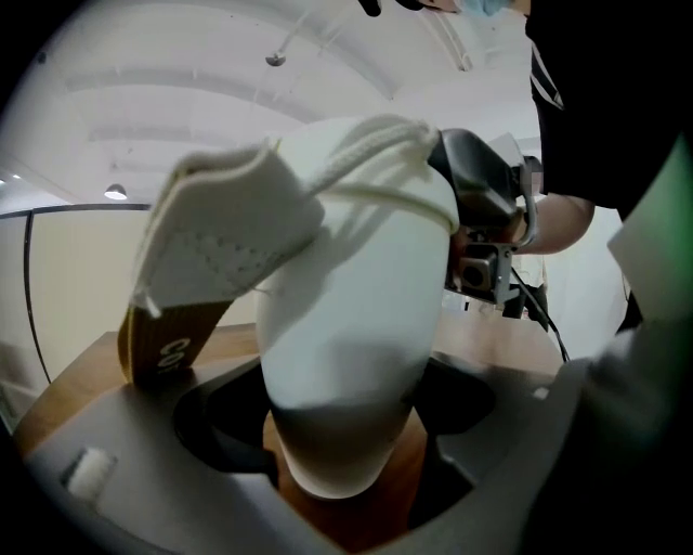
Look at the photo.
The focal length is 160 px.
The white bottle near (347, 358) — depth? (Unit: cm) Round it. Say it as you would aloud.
six centimetres
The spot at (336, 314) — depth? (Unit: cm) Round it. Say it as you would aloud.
six centimetres
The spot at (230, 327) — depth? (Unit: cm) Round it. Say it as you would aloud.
thirty-four centimetres
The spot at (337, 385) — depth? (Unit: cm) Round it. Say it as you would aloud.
six centimetres
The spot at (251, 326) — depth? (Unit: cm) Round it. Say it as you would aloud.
thirty-six centimetres
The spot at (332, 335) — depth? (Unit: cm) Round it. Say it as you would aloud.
six centimetres
